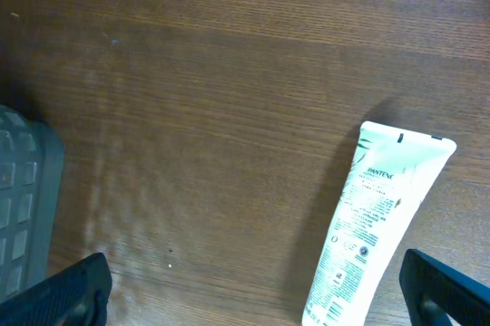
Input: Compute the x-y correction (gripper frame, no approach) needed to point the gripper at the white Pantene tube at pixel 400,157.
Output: It's 11.3 cm right and 2.5 cm down in the gripper's frame.
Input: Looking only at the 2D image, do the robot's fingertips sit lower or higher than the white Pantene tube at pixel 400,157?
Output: The robot's fingertips are lower in the 2D image.
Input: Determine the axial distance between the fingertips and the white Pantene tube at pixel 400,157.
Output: 13.9 cm forward.
